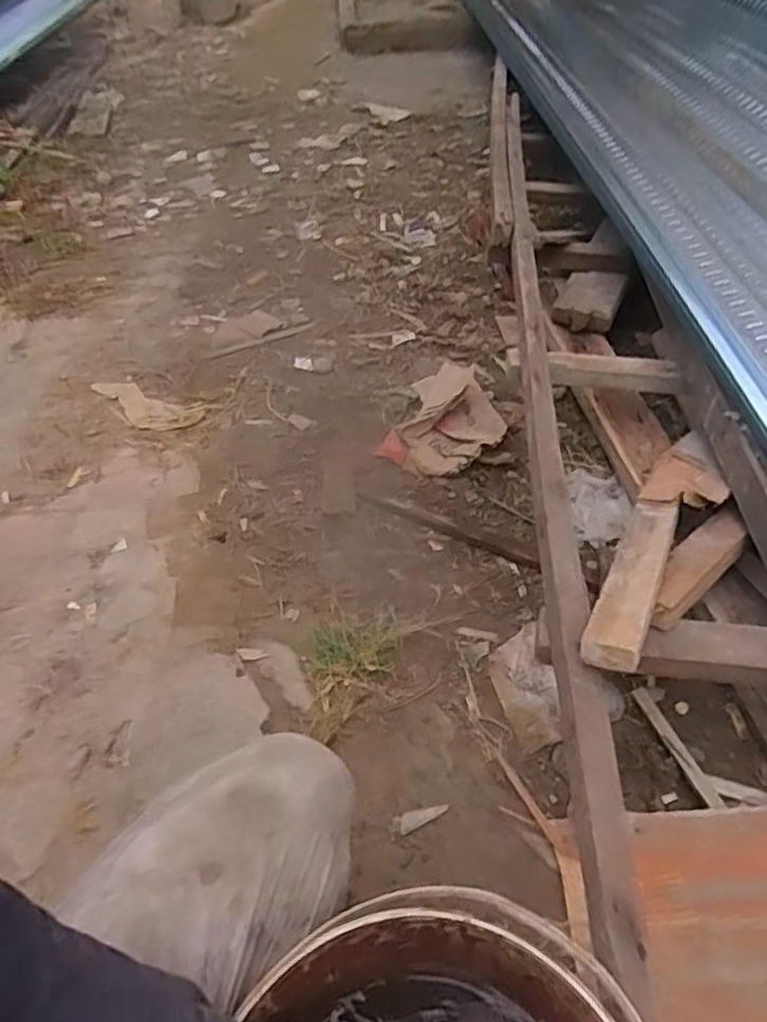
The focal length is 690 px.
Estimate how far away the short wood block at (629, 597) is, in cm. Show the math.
Edge pixels: (653, 503), (604, 670)
Physical size ≈ 21.4 cm
Apparent size = sqrt((653 - 604)^2 + (670 - 503)^2) = 174 px
Depth = focal length * physical size / apparent size = 690 * 21.4 / 174 = 84.9 cm
